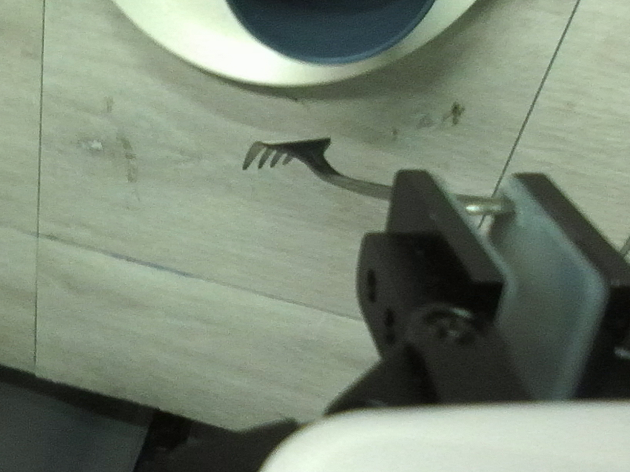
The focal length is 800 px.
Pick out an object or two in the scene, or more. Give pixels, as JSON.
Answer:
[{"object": "fork", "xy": [303, 152]}]

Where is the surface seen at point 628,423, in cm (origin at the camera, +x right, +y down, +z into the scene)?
(3.0, 1.9, 8.8)

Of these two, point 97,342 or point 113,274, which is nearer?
point 113,274

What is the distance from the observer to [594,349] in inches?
5.25

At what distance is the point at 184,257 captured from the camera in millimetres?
595

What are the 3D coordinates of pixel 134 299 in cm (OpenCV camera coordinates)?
(-14.3, 5.1, 62.5)

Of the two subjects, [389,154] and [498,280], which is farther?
[389,154]

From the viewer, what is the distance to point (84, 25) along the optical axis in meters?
0.496

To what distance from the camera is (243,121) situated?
52.7 centimetres

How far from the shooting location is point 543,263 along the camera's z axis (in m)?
0.145

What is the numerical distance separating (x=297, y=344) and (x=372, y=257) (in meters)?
0.495

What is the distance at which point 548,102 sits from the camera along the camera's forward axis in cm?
50.3

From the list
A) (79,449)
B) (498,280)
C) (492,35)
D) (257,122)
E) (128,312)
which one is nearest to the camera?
(498,280)

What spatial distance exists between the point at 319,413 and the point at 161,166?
0.254 m

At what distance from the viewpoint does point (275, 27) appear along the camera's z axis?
1.113ft

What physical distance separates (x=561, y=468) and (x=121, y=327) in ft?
1.948

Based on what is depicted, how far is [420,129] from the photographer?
0.520 metres

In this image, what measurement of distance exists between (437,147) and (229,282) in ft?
0.601
